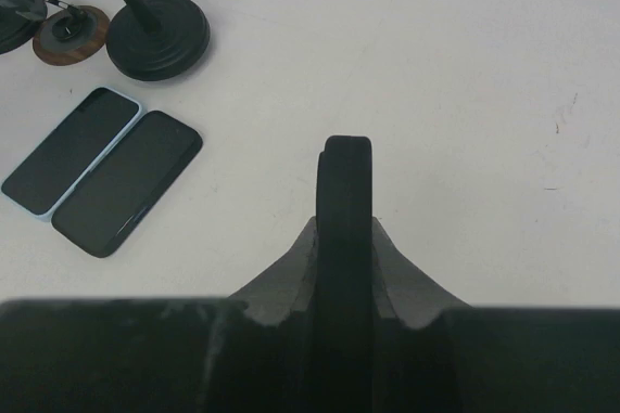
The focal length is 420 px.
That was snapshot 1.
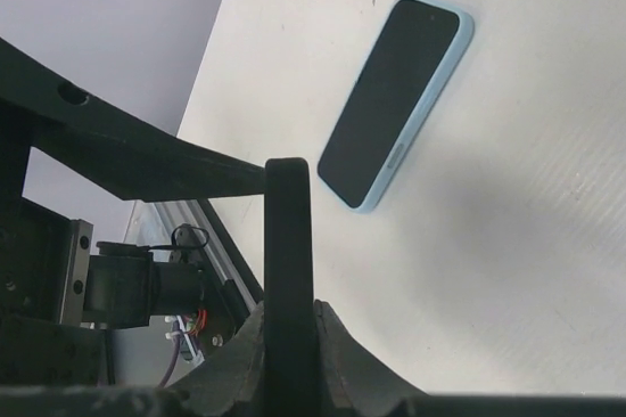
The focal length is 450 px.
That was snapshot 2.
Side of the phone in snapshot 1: left.
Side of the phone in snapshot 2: right.
